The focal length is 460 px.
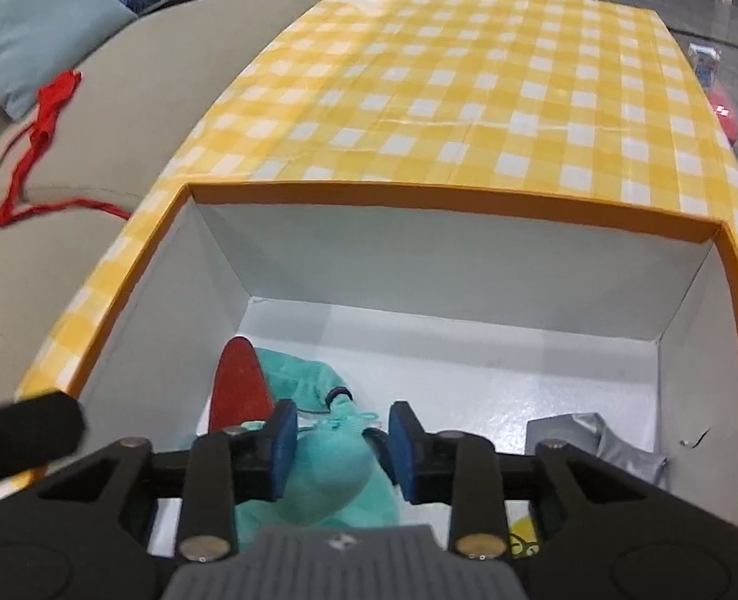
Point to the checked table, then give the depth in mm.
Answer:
[477,84], 457 mm

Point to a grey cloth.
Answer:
(596, 446)

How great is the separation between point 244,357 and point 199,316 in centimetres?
3.8

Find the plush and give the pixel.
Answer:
(314, 480)

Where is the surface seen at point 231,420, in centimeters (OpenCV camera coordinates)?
(-7.6, 6.7, 24.9)

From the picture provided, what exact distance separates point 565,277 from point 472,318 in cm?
7.2

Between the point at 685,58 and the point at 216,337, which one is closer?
the point at 216,337

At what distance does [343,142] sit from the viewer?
17.01 inches

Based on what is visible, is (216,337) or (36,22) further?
(36,22)

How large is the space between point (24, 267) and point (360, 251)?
42.1 centimetres

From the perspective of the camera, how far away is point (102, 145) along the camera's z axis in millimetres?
546

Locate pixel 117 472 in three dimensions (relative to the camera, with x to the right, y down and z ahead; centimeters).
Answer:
(-4.5, 3.2, 7.3)

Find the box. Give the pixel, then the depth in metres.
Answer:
(452, 194), 0.213 metres

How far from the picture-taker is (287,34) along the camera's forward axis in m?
0.62

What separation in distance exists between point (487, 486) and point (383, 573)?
0.03 m

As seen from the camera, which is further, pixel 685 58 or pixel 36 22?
pixel 36 22

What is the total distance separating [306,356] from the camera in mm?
303

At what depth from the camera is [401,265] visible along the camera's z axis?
26.6 cm

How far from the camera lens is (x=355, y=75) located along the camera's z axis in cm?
50.8

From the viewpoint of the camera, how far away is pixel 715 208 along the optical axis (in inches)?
12.35

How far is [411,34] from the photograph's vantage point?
55.5 cm
